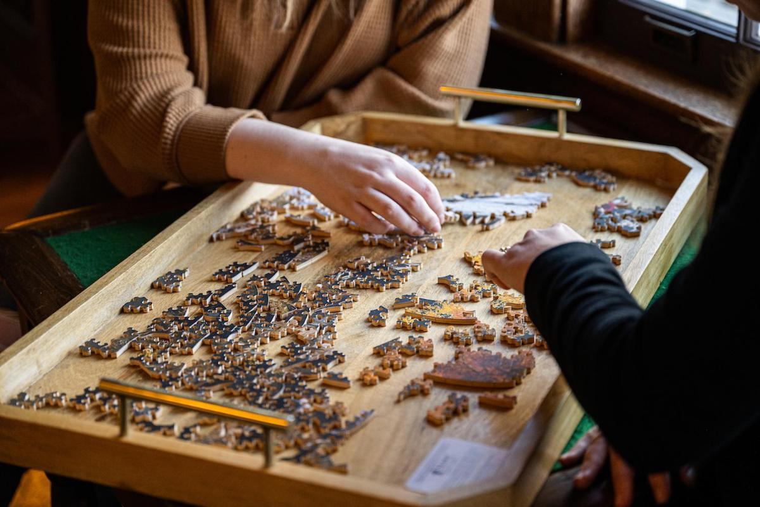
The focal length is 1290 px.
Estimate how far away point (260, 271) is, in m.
1.231
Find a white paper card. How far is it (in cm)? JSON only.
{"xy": [456, 465], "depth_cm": 97.5}
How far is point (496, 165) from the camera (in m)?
1.435
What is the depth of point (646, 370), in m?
0.905
